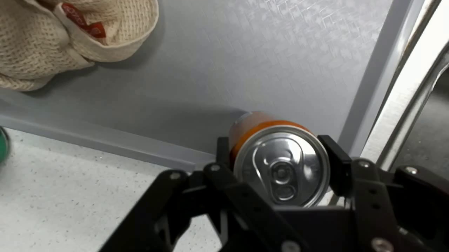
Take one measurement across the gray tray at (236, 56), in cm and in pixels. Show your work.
Real size ≈ 34.1 cm
Edge pixels: (48, 84), (388, 84)
Apparent size = 388 - 48 = 340 px
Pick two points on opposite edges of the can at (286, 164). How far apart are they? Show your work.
Real size ≈ 6.2 cm
Edge pixels: (229, 145), (329, 179)
Apparent size = √((329 - 229)² + (179 - 145)²) = 106 px
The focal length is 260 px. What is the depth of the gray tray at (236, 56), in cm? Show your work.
Distance = focal length · real size / apparent size = 260 · 34.1 / 340 = 26.1 cm
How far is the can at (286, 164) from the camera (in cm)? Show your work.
Distance = focal length · real size / apparent size = 260 · 6.2 / 106 = 15.2 cm
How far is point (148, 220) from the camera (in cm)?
8.8
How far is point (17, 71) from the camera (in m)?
0.21
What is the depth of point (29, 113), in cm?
26.3
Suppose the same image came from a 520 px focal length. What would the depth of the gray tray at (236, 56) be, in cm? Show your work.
Distance = focal length · real size / apparent size = 520 · 34.1 / 340 = 52.2 cm
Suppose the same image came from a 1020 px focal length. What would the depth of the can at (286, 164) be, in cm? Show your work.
Distance = focal length · real size / apparent size = 1020 · 6.2 / 106 = 59.7 cm
